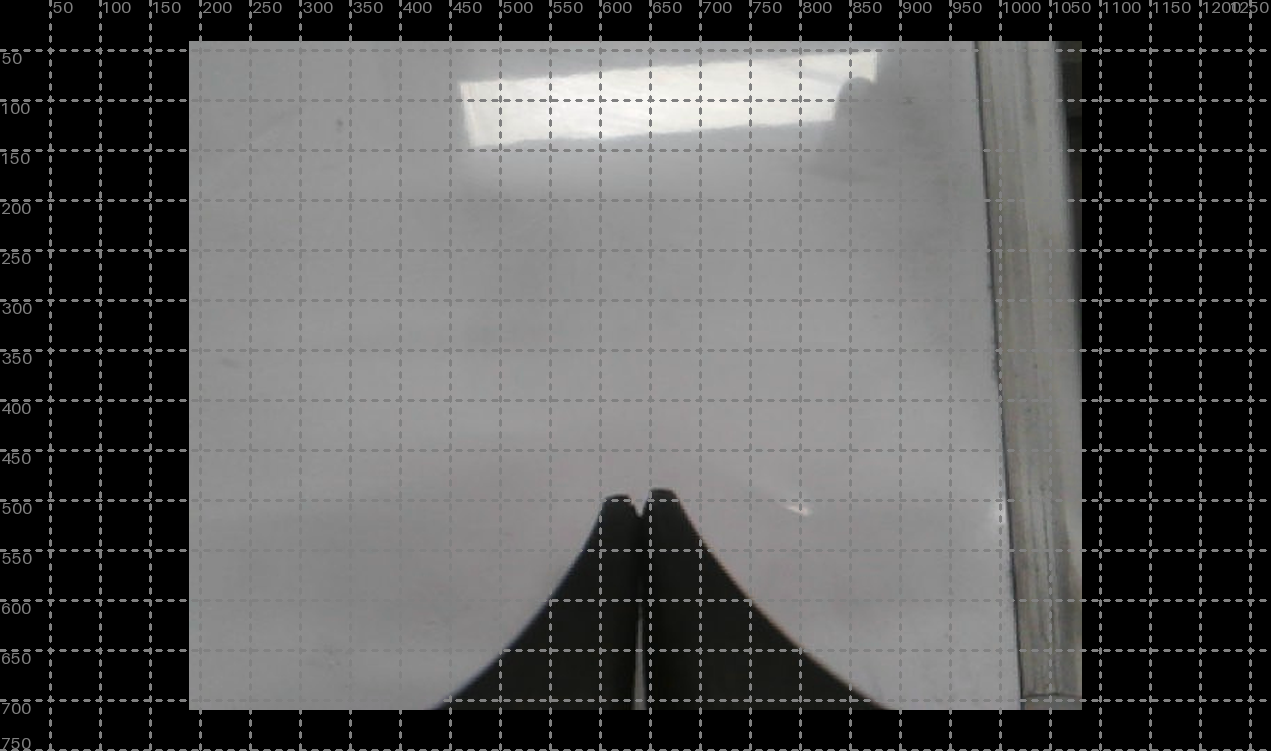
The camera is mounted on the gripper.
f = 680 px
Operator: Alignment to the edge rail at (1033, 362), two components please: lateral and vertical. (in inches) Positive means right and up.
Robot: [+3.8, +0.4]
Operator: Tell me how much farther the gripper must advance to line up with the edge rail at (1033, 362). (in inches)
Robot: 2.3
